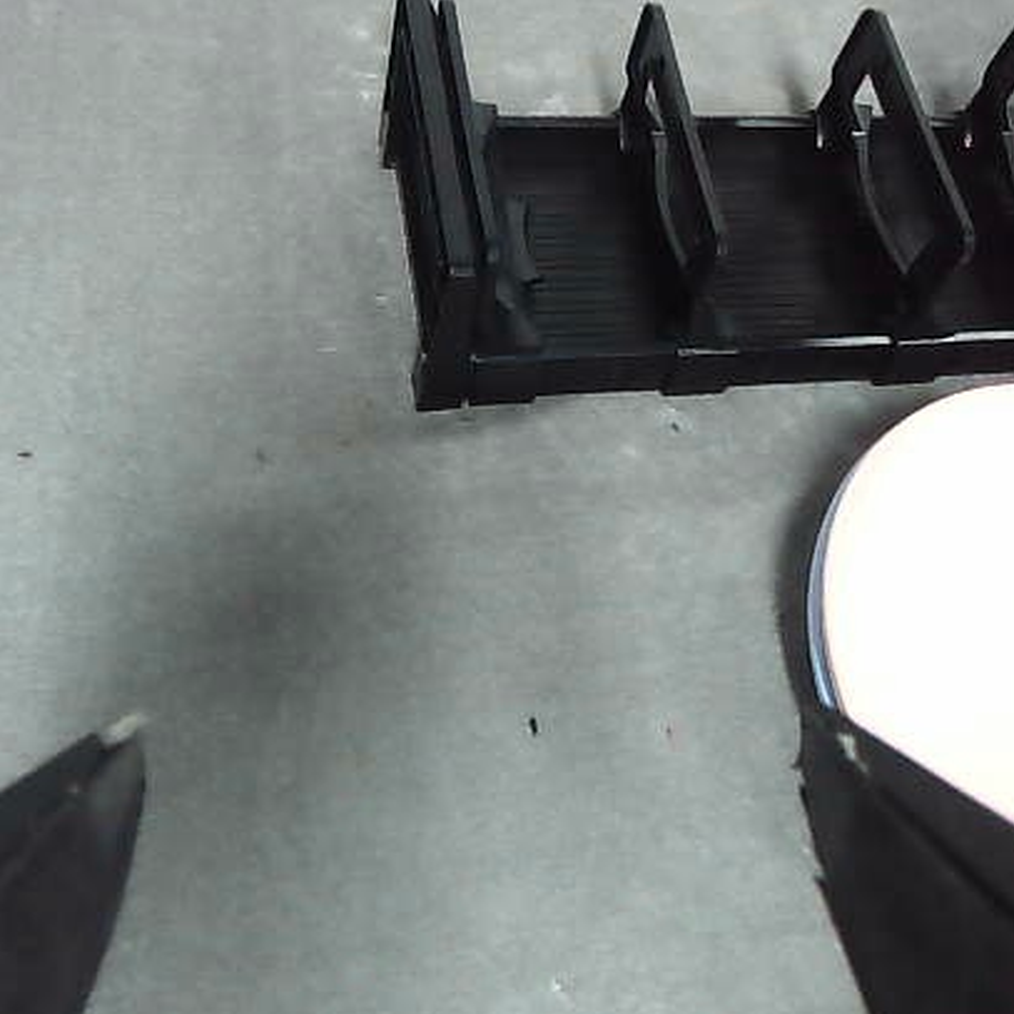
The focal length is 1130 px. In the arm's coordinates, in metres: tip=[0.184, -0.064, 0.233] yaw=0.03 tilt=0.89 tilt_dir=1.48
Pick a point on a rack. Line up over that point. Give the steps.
Rack: at (646, 247)
Where the gripper would land: (361, 978)
Offset right in the image ≈ 0.094 m
Offset up in the image ≈ 0.251 m
Image right, in the arm's axes = (cos(yaw), sin(yaw)) = (cos(0.03), sin(0.03)) = (1.000, 0.030)
Image up, in the arm's axes = (-sin(yaw), cos(yaw)) = (-0.030, 1.000)
Move = offset right · image right + offset up · image up = 0.094 · (1.000, 0.030) + 0.251 · (-0.030, 1.000) = (0.086, 0.254) m
New position = tip + move = (0.184, -0.064) + (0.086, 0.254) = (0.270, 0.190) m
Distance to move = √(0.086² + 0.254²) = 0.268 m
Already lined up (within 0.02 m)? 0.268 ≥ 0.02, so no
